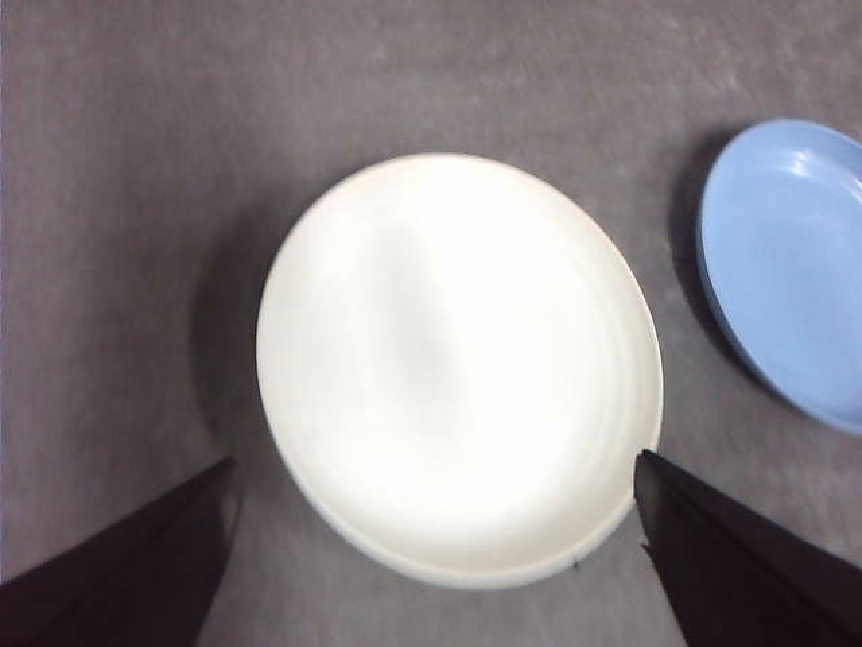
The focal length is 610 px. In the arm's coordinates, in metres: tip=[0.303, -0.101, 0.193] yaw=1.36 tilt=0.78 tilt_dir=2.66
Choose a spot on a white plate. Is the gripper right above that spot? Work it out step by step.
White plate: at (458, 365)
Spot straight below the gripper: (355, 526)
Gap right in the picture ≈ 0.051 m
Gap up in the picture ≈ 0.080 m
Picture right, in the arm's axes = (cos(yaw), sin(yaw)) = (cos(1.36), sin(1.36)) = (0.209, 0.978)
Picture up, in the arm's axes = (-sin(yaw), cos(yaw)) = (-0.978, 0.209)
Move = gap right × picture right + gap up × picture up = 0.051 × (0.209, 0.978) + 0.080 × (-0.978, 0.209) = (-0.068, 0.067) m
New position = tip + move = (0.303, -0.101) + (-0.068, 0.067) = (0.235, -0.034) m
Length of the move = √((-0.068)² + 0.067²) = 0.095 m
Lined up (within 0.02 m)? 0.095 ≥ 0.02, so no
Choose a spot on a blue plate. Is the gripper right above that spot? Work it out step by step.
Blue plate: at (788, 268)
Spot straight below the gripper: (355, 526)
Gap right in the picture ≈ 0.272 m
Gap up in the picture ≈ 0.162 m
Picture right, in the arm's axes = (cos(yaw), sin(yaw)) = (cos(1.36), sin(1.36)) = (0.209, 0.978)
Picture up, in the arm's axes = (-sin(yaw), cos(yaw)) = (-0.978, 0.209)
Move = gap right × picture right + gap up × picture up = 0.272 × (0.209, 0.978) + 0.162 × (-0.978, 0.209) = (-0.102, 0.300) m
New position = tip + move = (0.303, -0.101) + (-0.102, 0.300) = (0.201, 0.199) m
Length of the move = √((-0.102)² + 0.300²) = 0.317 m
Lined up (within 0.02 m)? 0.317 ≥ 0.02, so no
